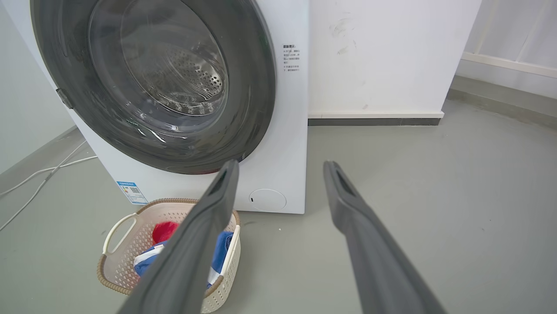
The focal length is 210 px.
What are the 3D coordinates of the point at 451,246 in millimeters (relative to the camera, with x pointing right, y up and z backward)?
(494, -257, -583)

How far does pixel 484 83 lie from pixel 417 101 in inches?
26.37

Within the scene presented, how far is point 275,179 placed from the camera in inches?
23.04

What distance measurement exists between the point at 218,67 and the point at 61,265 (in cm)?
75.3

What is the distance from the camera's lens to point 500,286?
0.489 m

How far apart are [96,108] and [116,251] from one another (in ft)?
1.105

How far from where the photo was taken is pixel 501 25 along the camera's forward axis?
3.629 ft

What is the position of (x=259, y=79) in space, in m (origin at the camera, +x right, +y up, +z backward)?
(-0.030, 0.132, -0.377)

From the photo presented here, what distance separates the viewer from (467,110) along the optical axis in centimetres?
114.9

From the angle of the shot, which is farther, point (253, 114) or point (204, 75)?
point (204, 75)

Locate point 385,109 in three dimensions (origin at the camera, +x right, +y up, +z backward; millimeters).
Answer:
(537, 220, -1045)

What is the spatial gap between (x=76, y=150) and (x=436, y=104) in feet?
6.066

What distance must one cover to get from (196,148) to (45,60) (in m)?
0.340

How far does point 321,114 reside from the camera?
42.78 inches

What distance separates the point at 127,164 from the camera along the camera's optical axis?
2.030 feet

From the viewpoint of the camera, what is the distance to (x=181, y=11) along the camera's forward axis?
37.7cm

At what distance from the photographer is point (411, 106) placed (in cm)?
102.3

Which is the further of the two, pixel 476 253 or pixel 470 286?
pixel 476 253

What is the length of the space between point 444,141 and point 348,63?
561 millimetres

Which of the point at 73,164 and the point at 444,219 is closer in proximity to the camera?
the point at 444,219

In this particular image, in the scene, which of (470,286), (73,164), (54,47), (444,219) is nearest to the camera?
(54,47)

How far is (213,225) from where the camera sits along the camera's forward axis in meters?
0.080

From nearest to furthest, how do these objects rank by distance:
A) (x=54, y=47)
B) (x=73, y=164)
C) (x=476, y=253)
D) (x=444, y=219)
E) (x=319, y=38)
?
(x=54, y=47) → (x=476, y=253) → (x=444, y=219) → (x=319, y=38) → (x=73, y=164)
